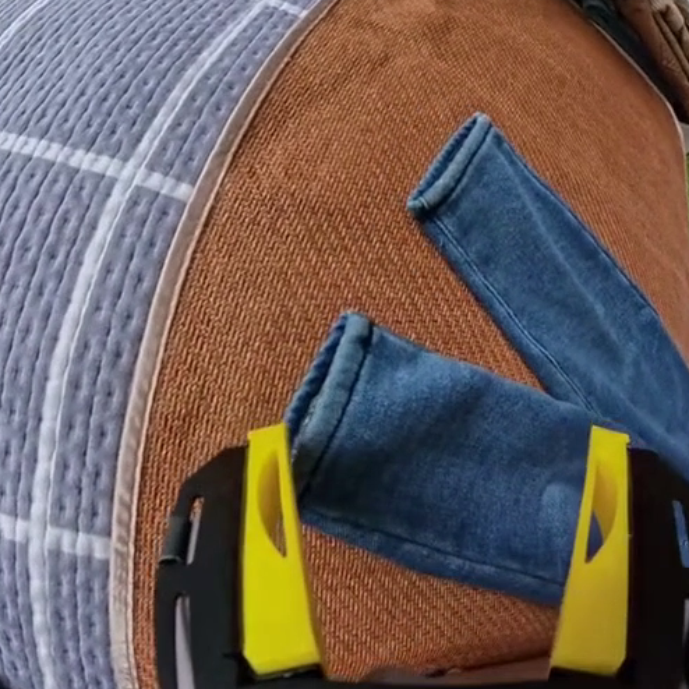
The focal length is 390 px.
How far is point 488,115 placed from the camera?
451 millimetres

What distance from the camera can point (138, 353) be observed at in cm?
27.0

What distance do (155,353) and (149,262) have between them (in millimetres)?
67

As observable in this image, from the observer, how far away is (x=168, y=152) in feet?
0.988

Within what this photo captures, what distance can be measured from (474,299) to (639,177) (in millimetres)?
560

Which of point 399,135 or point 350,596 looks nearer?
point 350,596

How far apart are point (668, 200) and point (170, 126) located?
914 mm

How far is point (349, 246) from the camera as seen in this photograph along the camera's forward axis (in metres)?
0.348

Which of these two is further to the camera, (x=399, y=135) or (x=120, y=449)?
(x=399, y=135)

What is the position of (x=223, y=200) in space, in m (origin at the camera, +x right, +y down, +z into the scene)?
(-0.100, -0.117, 0.310)

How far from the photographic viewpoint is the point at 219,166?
12.31 inches

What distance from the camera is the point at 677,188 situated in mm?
678

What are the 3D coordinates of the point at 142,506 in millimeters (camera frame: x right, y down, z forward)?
(-150, 106, 251)

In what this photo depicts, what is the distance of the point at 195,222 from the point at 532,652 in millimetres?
593

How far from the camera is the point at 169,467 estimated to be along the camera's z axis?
10.46 inches

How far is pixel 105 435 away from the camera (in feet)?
0.826

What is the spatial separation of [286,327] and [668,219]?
2.703 ft

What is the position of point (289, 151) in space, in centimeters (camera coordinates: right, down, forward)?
(-5.5, -17.3, 34.1)

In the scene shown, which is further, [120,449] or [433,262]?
[433,262]

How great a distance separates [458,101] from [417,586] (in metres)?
0.542

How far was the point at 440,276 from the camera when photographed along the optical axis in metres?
0.380
